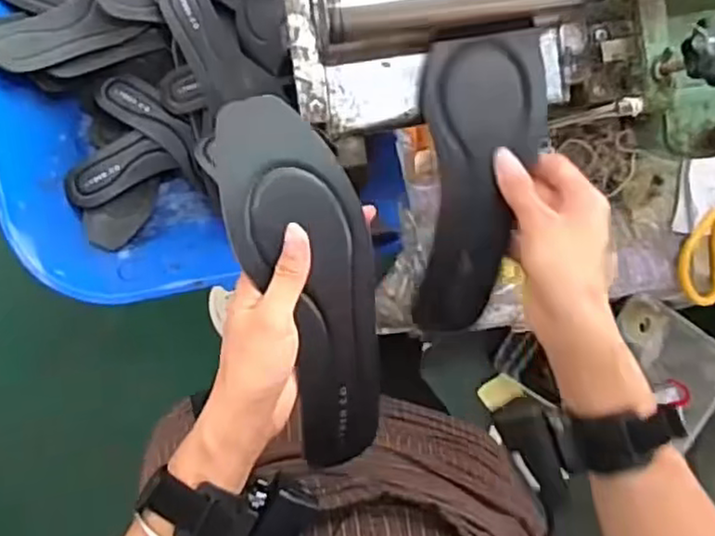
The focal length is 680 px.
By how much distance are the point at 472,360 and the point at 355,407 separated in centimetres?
86.9

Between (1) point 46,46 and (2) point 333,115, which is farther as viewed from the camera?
(1) point 46,46

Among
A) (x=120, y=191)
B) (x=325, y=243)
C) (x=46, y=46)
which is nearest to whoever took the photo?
(x=325, y=243)

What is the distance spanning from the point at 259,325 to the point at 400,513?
0.635ft

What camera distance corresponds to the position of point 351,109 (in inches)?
18.36

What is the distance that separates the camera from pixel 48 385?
155.0 centimetres

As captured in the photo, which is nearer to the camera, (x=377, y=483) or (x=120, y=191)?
(x=377, y=483)

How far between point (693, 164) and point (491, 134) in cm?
37.0

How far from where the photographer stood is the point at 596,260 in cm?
42.3

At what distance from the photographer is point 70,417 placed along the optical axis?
1555 mm

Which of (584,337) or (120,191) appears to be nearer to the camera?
(584,337)

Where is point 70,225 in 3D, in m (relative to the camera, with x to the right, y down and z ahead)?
(-0.343, -0.050, 0.788)

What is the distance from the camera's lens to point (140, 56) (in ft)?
2.709

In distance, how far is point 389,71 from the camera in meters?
0.469

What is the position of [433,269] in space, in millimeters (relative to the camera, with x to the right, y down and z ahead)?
(51, 1, 487)

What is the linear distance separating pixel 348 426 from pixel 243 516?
9.1 cm

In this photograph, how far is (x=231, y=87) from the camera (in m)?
0.695

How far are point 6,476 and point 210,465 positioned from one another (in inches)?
55.32

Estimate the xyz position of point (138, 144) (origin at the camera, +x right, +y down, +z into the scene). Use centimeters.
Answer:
(-27.5, -15.4, 83.3)

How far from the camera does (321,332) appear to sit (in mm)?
416

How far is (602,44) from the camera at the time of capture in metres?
0.475

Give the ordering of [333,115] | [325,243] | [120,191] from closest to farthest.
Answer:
[325,243], [333,115], [120,191]

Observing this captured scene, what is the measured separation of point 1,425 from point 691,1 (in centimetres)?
156.8
